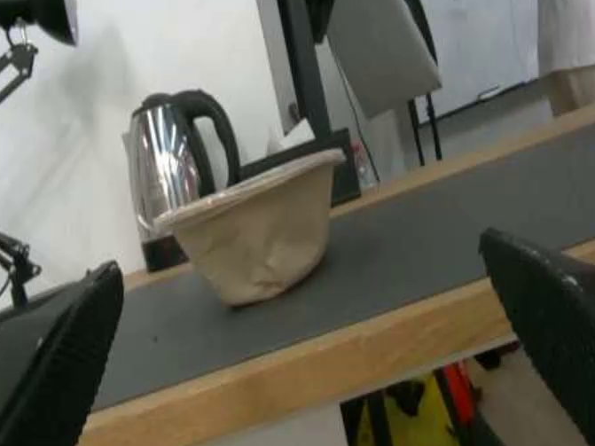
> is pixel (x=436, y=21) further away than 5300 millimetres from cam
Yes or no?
No
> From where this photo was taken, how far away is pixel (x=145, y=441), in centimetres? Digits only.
24.5
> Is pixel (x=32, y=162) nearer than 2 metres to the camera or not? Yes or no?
Yes
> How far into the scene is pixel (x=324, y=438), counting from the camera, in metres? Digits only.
0.866
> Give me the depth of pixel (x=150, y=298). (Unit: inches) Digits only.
21.3
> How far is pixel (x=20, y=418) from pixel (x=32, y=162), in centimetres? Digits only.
95.9
